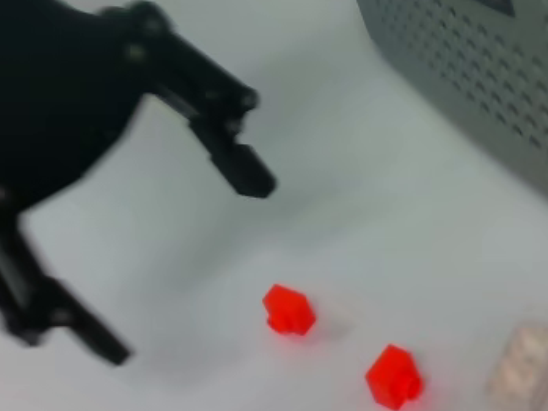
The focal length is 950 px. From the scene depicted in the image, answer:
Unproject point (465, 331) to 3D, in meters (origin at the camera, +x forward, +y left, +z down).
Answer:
(0.351, -0.069, 0.046)

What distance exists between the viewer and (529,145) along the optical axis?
0.360m

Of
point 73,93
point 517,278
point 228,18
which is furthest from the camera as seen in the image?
point 228,18

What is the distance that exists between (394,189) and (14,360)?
18.2 cm

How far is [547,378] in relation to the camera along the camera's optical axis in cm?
32.1

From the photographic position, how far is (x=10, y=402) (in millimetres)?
402

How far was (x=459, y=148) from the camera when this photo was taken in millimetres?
420

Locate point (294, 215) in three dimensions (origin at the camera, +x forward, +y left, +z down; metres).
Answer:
(0.425, -0.009, 0.005)

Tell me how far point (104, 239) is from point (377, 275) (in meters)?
0.144

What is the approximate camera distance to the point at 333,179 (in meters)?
0.433

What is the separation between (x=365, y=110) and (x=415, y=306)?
0.128 m

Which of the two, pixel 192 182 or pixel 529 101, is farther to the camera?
pixel 192 182

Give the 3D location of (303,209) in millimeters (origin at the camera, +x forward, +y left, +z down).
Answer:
(427, -13, 2)

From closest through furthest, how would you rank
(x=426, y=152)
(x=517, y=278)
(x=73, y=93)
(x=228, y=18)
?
(x=73, y=93), (x=517, y=278), (x=426, y=152), (x=228, y=18)

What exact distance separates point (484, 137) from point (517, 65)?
0.070 meters

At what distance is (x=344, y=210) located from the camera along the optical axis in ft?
1.367

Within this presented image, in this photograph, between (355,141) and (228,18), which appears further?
(228,18)

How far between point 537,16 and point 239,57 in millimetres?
255

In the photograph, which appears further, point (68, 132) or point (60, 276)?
point (60, 276)

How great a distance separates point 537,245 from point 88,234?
0.215 m

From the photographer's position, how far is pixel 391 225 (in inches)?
15.79

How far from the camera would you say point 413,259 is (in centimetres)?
38.3

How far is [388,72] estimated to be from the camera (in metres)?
0.477
